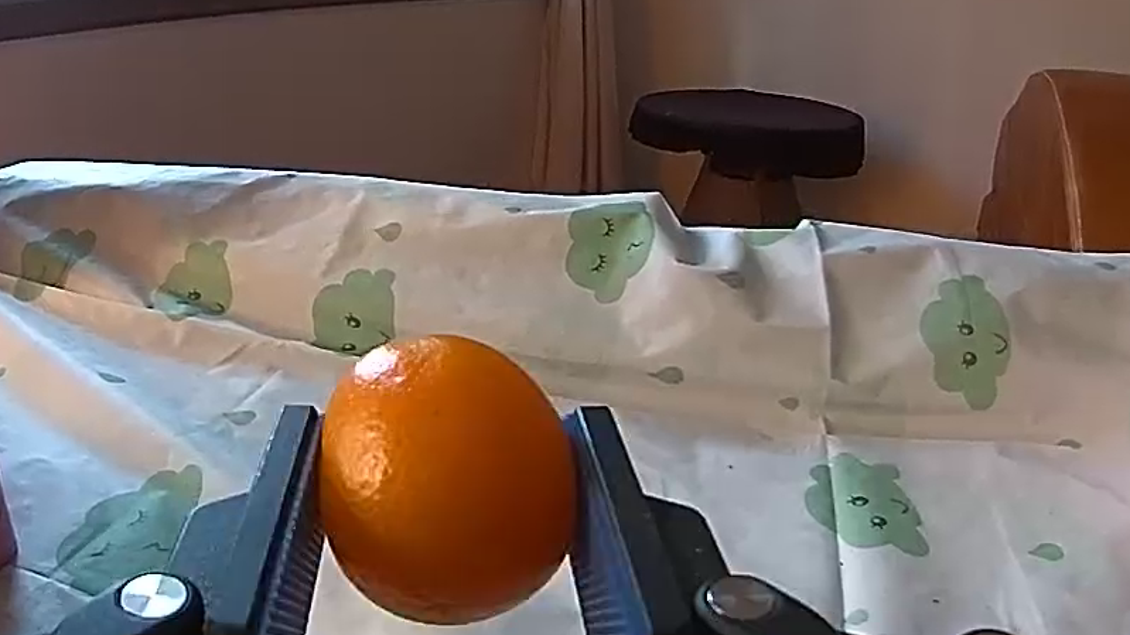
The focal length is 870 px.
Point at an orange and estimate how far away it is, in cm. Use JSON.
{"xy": [446, 477], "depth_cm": 9.9}
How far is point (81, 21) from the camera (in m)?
1.327
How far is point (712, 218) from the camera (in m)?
2.089
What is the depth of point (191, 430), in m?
0.323
